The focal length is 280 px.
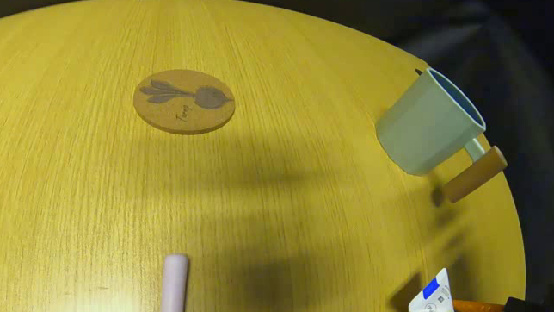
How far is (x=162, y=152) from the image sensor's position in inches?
6.99

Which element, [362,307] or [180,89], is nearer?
[362,307]

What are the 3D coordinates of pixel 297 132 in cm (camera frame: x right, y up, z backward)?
(1.9, 2.4, -24.2)

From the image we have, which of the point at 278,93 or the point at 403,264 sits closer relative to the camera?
the point at 403,264

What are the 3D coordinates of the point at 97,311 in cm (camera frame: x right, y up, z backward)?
(-9.0, -9.2, -9.9)

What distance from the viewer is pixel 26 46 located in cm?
21.1

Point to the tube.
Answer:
(428, 303)

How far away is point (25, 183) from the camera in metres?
0.123

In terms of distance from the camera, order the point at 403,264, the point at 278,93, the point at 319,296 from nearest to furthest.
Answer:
the point at 319,296
the point at 403,264
the point at 278,93

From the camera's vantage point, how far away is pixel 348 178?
0.233 m

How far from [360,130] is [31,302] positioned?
12.64 inches

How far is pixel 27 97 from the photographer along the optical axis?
0.542 feet

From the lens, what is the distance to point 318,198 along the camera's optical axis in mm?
205

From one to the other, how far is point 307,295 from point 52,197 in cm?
18.0

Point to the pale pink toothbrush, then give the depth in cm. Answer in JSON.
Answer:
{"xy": [173, 289], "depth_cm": 12.0}

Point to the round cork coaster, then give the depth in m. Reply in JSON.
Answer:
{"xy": [183, 101], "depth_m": 0.213}

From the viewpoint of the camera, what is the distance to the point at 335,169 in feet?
0.761

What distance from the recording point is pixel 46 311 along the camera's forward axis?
0.276 feet

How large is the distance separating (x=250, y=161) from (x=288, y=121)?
6.8 cm

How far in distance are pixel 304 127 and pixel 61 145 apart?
200mm
